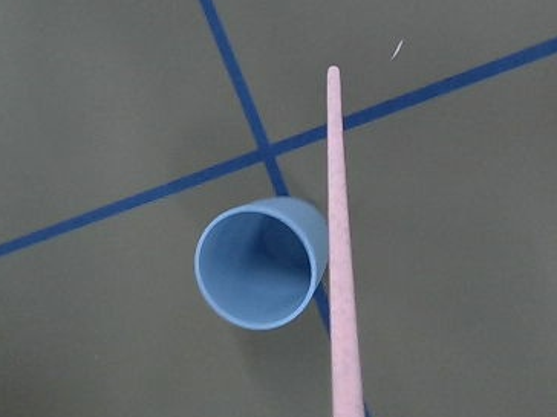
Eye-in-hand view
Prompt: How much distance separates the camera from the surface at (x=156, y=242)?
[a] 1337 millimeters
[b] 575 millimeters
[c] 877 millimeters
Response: [b]

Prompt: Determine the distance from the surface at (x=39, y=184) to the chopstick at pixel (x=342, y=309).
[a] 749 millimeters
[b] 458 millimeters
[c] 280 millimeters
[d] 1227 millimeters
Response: [b]

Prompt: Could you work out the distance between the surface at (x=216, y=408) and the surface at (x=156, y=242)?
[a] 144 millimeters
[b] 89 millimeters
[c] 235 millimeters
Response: [a]

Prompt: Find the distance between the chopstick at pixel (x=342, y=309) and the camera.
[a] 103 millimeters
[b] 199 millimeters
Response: [b]

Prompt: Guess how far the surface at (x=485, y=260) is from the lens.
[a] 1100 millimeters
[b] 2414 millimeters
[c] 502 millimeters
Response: [c]

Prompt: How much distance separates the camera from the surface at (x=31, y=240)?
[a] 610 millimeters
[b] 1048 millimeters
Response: [a]

